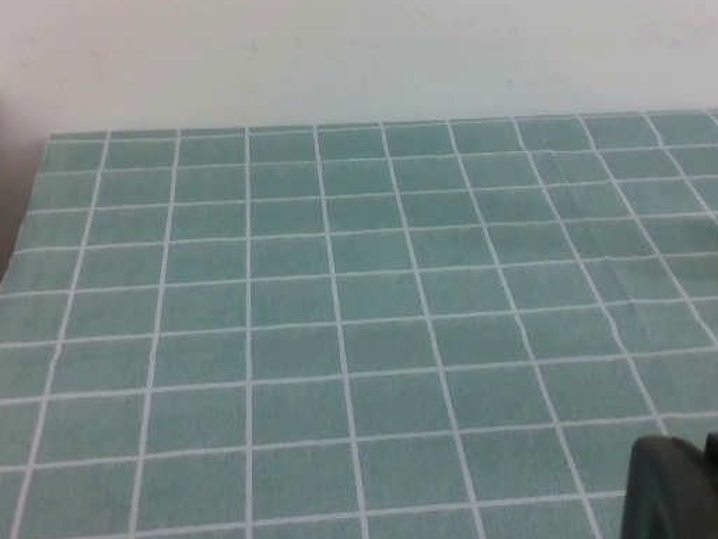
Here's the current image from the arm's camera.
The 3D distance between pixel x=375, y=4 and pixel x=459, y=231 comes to 0.180 metres.
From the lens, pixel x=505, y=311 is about 0.479 metres away.
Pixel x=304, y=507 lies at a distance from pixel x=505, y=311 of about 0.170 metres.
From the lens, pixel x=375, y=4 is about 0.601 metres away.
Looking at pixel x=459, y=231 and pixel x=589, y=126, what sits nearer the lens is pixel x=459, y=231.
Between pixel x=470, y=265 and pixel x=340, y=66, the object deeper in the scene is pixel x=340, y=66.
